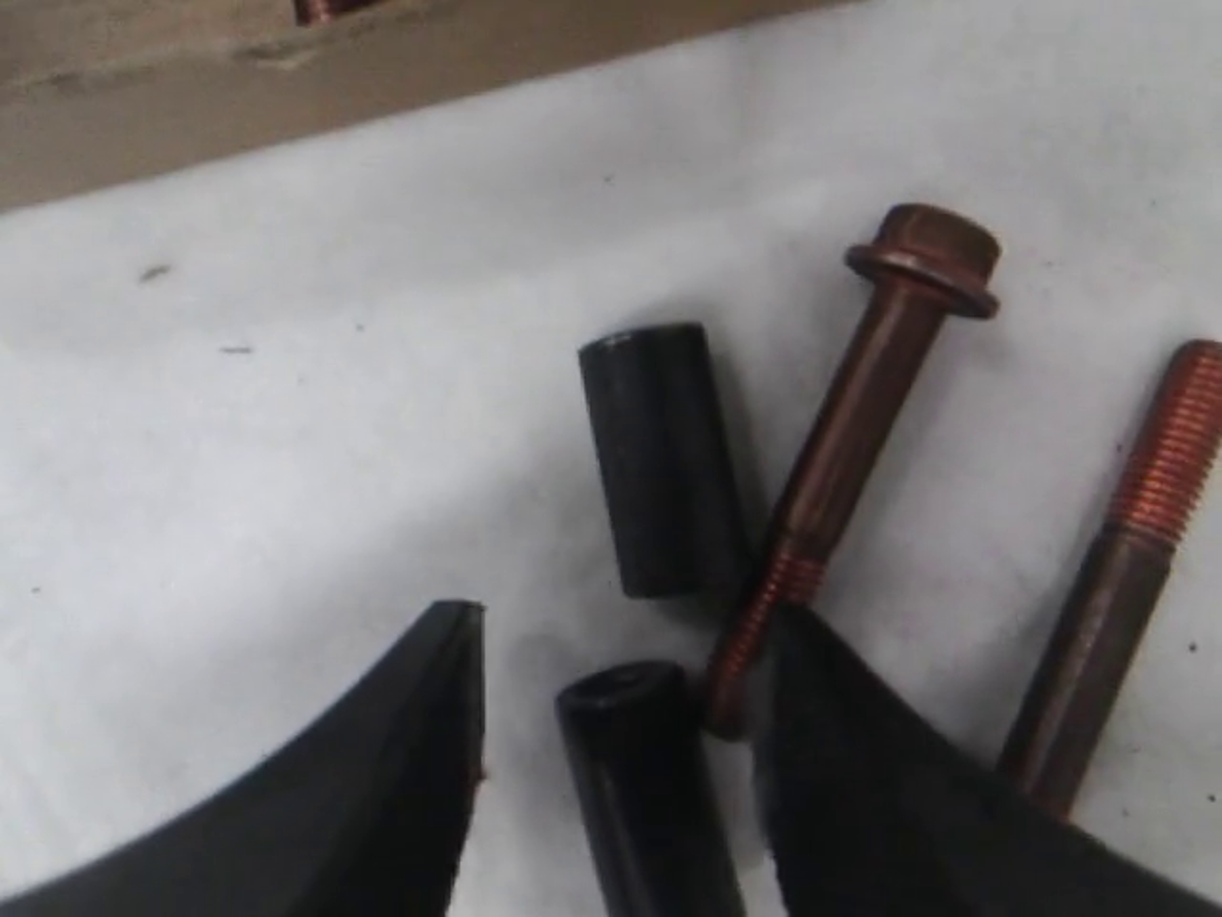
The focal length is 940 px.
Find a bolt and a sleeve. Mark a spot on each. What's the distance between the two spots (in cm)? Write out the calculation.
Bolt: pixel (852, 438), depth ≈ 12.4 cm
Sleeve: pixel (642, 784), depth ≈ 11.9 cm
Offset in the image plane ≈ 5.1 cm
Depth offset = 12.4 - 11.9 = 0.5 cm
Distance = √(offset in the image plane² + depth offset²) = √(5.1² + 0.5²) = 5.1 cm
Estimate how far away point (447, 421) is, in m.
0.137
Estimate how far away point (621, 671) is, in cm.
13.1
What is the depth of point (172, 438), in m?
0.138
